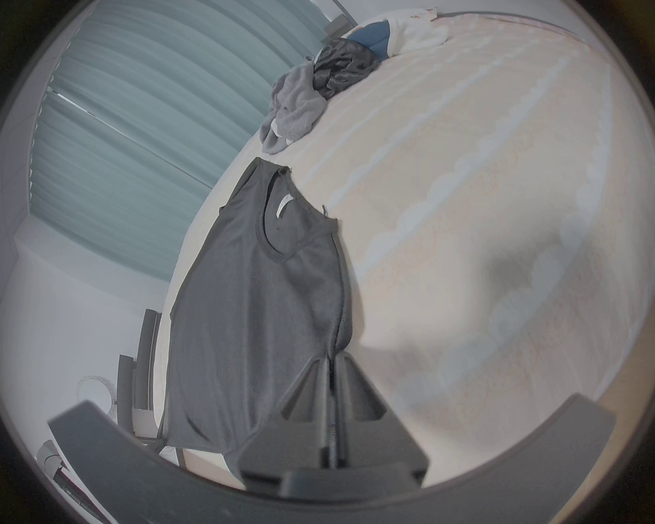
(1) the surface at column 260, row 262 vs the surface at column 194, row 280, which is further away
Solution: the surface at column 194, row 280
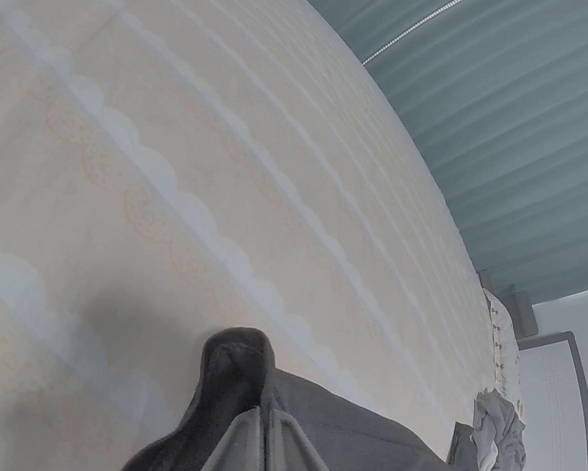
(2) the surface at column 350, row 269 vs the surface at column 34, row 409, which is further away
Solution: the surface at column 350, row 269
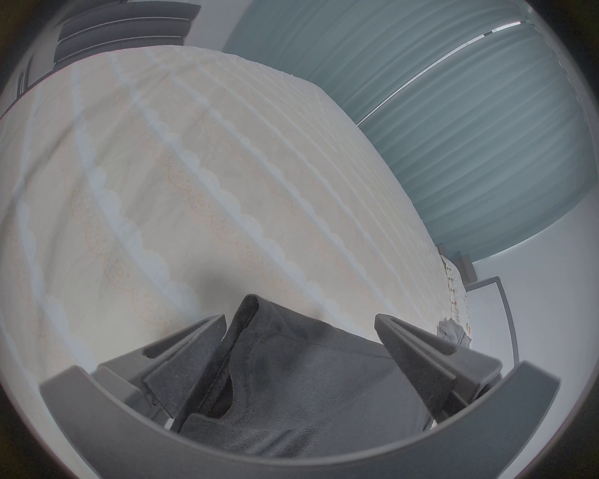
(3) the surface at column 297, row 297 vs the surface at column 429, row 206, which is further away
Solution: the surface at column 429, row 206
